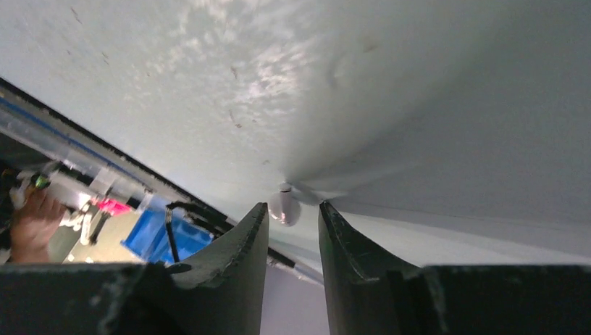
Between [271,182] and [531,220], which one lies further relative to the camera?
[271,182]

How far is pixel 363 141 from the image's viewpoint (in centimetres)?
8.9

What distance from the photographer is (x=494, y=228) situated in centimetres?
10.2

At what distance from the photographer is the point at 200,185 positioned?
0.269m

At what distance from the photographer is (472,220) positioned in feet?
0.341

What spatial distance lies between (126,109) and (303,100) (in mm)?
118

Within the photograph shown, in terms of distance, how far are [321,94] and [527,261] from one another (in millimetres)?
103

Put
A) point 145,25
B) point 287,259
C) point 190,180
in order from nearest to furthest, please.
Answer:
point 145,25 < point 190,180 < point 287,259

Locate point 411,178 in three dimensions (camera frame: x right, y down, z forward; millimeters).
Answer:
(36, 3, 96)

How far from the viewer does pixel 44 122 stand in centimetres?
27.5

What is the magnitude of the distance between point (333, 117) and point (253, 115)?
0.105 ft

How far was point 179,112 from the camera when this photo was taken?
0.132m

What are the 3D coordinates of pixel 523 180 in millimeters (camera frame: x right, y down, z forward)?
(54, 3, 74)

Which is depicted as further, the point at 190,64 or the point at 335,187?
the point at 335,187

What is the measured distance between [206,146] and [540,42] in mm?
140

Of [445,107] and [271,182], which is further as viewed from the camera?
[271,182]

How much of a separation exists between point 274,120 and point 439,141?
0.049 m

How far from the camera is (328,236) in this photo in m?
0.103

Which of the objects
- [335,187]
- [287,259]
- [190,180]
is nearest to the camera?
[335,187]

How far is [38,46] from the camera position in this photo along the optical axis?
0.440ft

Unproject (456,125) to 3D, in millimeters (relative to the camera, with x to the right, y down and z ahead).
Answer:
(35, -9, 67)

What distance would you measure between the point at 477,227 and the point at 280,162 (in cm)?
7.7

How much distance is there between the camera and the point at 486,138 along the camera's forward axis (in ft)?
0.218
